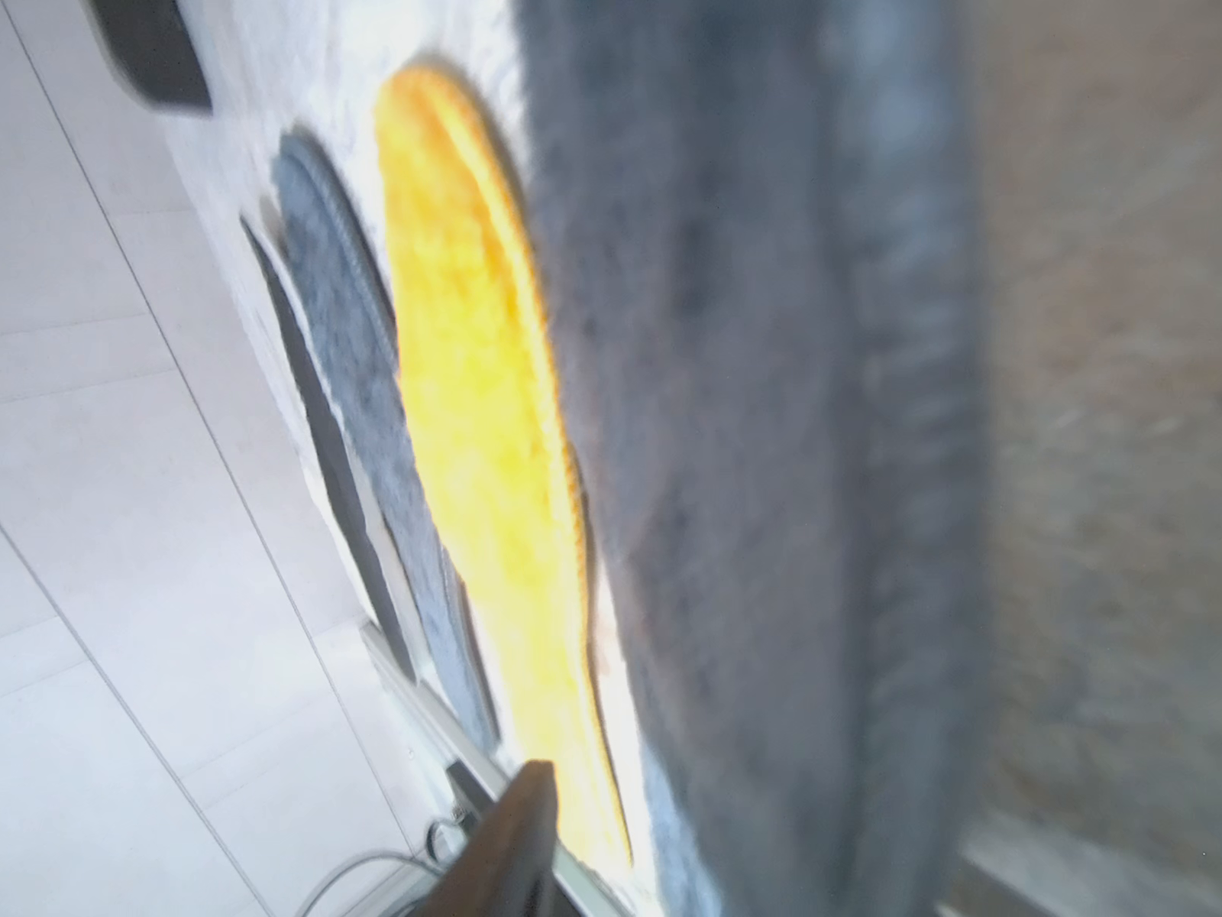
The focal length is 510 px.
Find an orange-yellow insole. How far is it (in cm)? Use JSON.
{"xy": [478, 380], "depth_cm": 11.7}
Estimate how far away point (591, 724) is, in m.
0.155
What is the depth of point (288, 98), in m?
0.160
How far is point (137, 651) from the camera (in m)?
0.415
